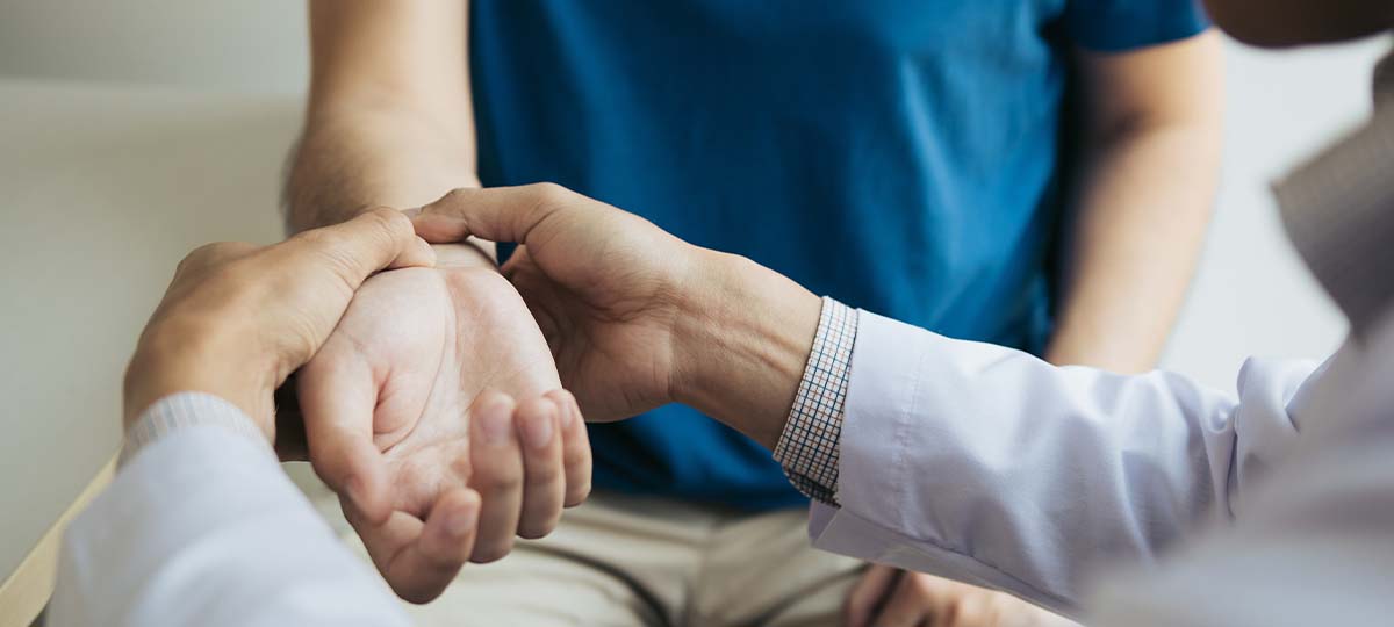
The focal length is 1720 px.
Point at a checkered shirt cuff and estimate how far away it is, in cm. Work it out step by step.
Pixel: (820, 405)
Endpoints: (806, 495), (839, 302)
Size in the image = sqrt((839 - 806)^2 + (495 - 302)^2) = 196 px
Physical size: about 9.5 cm
Depth = focal length * physical size / size in the image = 1720 * 9.5 / 196 = 83.4 cm
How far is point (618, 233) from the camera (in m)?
0.820
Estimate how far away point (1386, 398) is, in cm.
57.4
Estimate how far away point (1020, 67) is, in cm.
101.8
